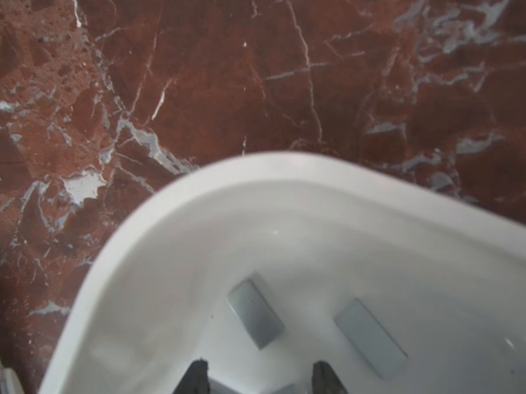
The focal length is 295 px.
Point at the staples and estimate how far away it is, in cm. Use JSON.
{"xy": [256, 317], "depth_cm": 12.1}
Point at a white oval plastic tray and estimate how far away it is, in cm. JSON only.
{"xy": [142, 237], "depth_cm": 6.9}
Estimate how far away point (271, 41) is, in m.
0.136
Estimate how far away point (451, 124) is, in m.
0.122
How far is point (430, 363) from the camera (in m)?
0.112
